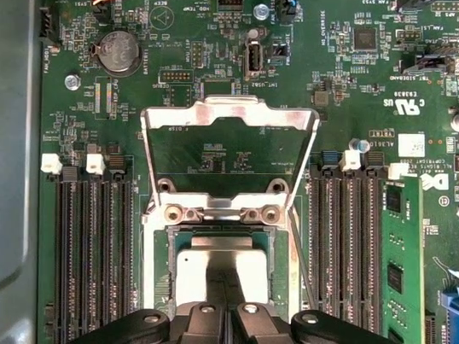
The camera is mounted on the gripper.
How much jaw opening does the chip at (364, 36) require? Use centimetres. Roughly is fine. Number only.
1
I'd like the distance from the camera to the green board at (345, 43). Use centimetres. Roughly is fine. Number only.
17
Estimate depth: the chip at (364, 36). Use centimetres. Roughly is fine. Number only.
17
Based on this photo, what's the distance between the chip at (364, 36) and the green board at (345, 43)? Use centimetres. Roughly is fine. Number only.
1
